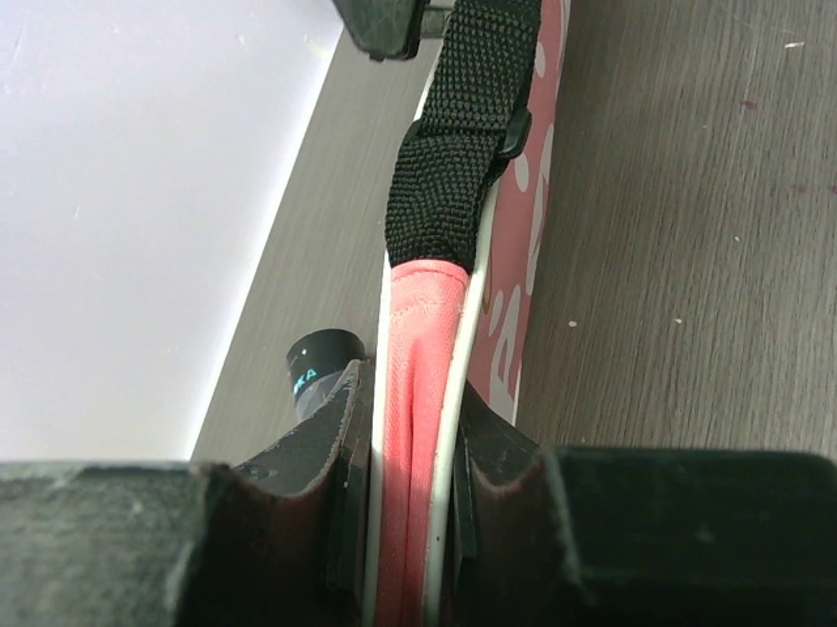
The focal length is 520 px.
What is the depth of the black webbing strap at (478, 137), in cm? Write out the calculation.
Actual size ~ 2.1 cm
Edge pixels: (421, 116), (518, 153)
Size in the image = sqrt((518 - 421)**2 + (153 - 116)**2) = 104 px
Distance from the camera = focal length * actual size / size in the image = 520 * 2.1 / 104 = 10.5 cm
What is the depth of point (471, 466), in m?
0.080
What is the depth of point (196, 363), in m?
0.686
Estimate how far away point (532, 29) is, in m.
0.104
